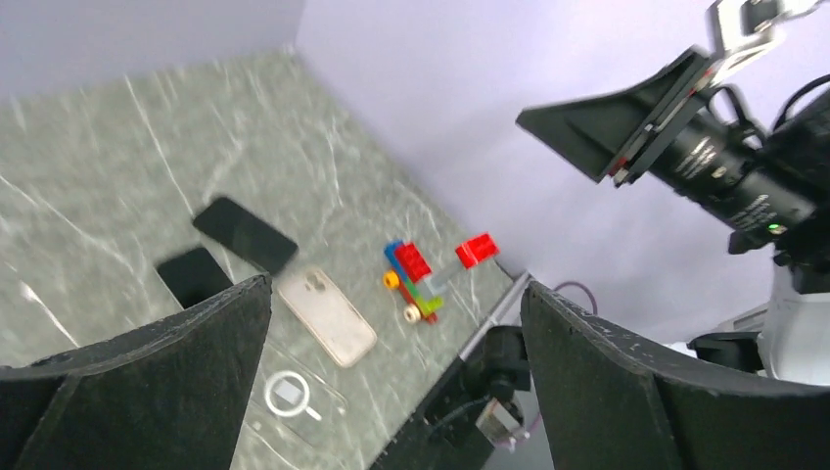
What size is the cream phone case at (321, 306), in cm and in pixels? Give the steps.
Physical size ≈ 15.8 cm
Endpoints: (294, 274), (363, 356)
Size in pixels = √((363 − 294)² + (356 − 274)²) = 107 px
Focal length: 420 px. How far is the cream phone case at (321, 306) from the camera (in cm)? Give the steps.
Depth = focal length × physical size / size in pixels = 420 × 15.8 / 107 = 62.0 cm
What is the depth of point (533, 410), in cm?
69.7
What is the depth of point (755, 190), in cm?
29.8
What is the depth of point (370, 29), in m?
0.813
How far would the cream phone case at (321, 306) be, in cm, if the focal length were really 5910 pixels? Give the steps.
Depth = focal length × physical size / size in pixels = 5910 × 15.8 / 107 = 872.7 cm
